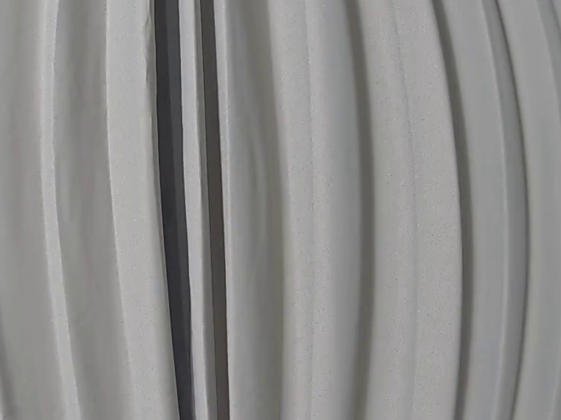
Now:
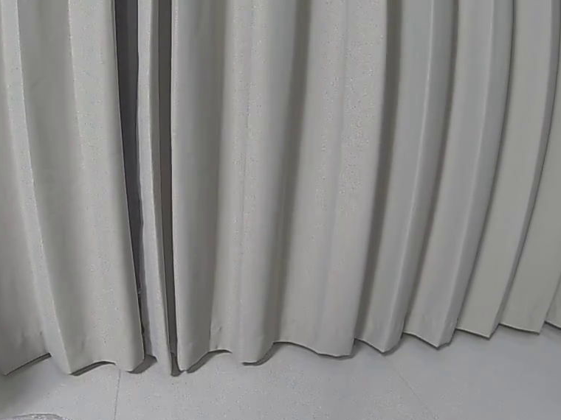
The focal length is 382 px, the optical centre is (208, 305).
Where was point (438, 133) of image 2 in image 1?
[516, 330]
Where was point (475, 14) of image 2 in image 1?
[543, 184]
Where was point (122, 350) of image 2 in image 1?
out of view
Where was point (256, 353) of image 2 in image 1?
out of view
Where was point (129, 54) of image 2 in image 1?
[179, 283]
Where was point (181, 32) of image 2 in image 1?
[234, 260]
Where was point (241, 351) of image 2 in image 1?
out of view
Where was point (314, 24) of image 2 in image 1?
[376, 230]
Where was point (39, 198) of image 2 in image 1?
out of view
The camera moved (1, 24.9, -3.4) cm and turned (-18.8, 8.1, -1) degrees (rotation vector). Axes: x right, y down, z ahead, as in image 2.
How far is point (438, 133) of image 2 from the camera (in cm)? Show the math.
In image 1: (516, 330)
Lens distortion: too large to triangulate
Depth by eye ≈ 82.2 cm
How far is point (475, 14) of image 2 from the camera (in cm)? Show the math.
In image 1: (543, 184)
Lens distortion: too large to triangulate
Depth by eye ≈ 69.7 cm
